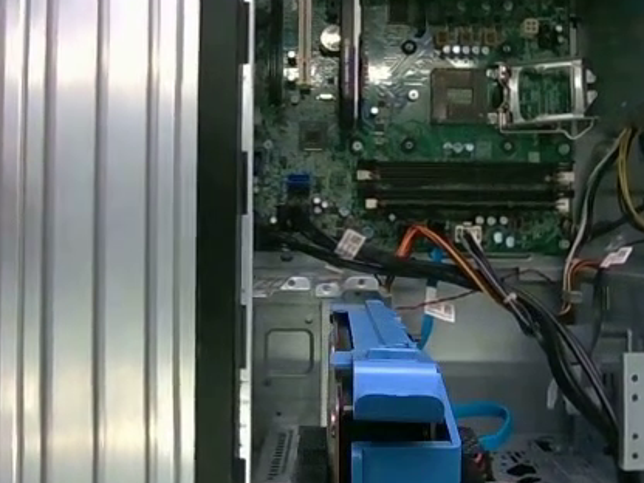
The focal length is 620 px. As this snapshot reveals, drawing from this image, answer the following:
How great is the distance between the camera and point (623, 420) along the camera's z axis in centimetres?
31.4

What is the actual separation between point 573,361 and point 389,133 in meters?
0.205

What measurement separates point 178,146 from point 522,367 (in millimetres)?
318

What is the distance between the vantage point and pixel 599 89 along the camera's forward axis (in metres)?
0.426

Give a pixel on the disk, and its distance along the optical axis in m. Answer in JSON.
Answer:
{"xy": [401, 462], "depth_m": 0.117}

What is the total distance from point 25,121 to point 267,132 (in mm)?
192

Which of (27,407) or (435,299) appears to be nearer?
(435,299)

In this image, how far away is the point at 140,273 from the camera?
1.567 ft

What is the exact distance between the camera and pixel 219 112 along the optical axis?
0.302m

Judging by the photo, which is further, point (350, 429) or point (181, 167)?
point (181, 167)

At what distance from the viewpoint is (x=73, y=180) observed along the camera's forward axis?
479 millimetres

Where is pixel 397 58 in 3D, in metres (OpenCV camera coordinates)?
(0.057, -0.139, 0.458)

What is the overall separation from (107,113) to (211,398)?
274 mm

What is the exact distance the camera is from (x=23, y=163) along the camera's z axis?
0.481 meters

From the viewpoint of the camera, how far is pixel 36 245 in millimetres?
478

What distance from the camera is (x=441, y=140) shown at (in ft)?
1.505

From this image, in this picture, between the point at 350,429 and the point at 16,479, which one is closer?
the point at 350,429

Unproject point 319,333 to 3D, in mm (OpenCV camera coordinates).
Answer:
(-1, 70, 474)
